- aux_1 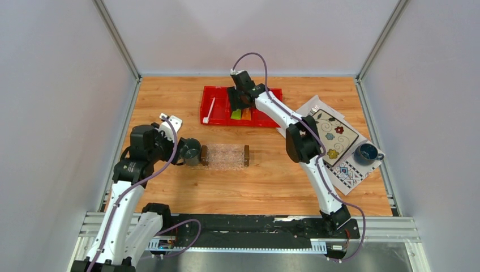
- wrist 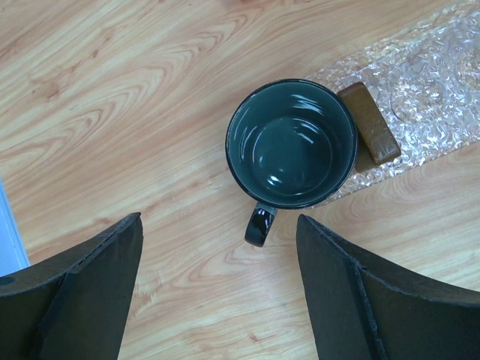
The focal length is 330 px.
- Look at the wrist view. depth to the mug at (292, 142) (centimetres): 31
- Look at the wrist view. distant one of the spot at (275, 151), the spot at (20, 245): spot at (20, 245)
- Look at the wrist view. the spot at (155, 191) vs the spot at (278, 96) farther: spot at (155, 191)
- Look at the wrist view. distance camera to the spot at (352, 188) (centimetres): 30
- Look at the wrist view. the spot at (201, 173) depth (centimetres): 33
